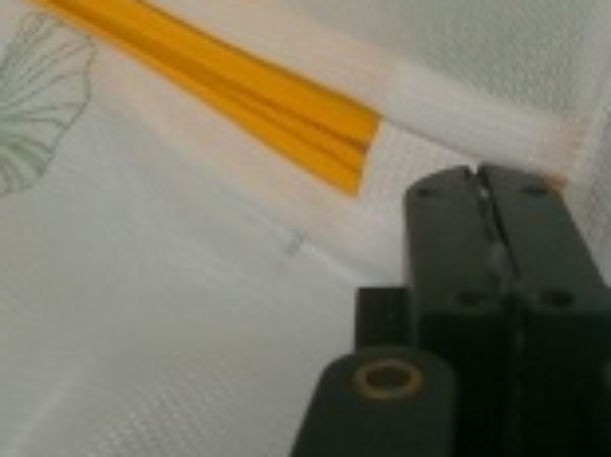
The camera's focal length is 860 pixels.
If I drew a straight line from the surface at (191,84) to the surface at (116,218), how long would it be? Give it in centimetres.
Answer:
approx. 2.2 centimetres
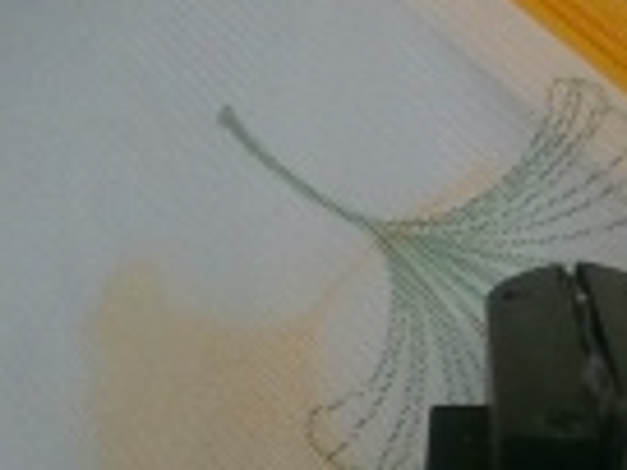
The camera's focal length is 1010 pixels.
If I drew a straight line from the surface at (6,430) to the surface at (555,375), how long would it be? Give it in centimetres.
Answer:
approx. 8.1 centimetres
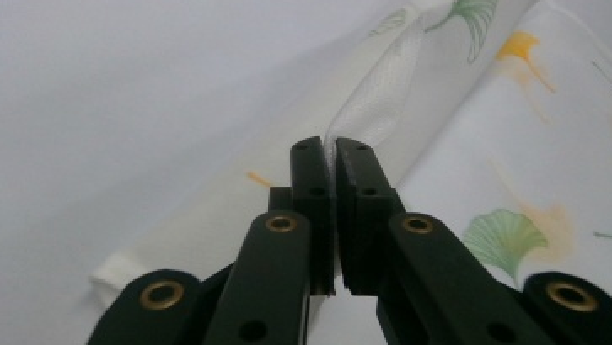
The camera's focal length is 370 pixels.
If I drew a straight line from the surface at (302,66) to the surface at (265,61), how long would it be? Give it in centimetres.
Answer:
approx. 2.1 centimetres
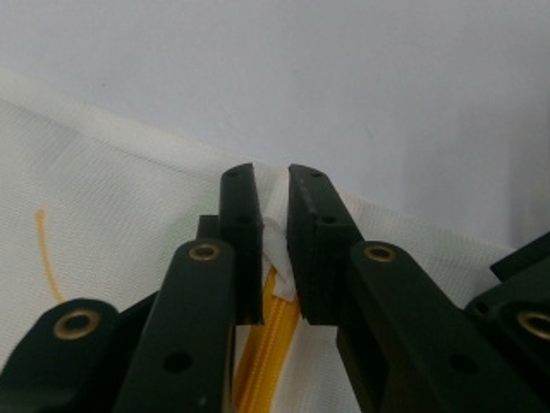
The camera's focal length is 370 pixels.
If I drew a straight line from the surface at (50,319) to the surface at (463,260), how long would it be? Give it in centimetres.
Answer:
approx. 11.6 centimetres
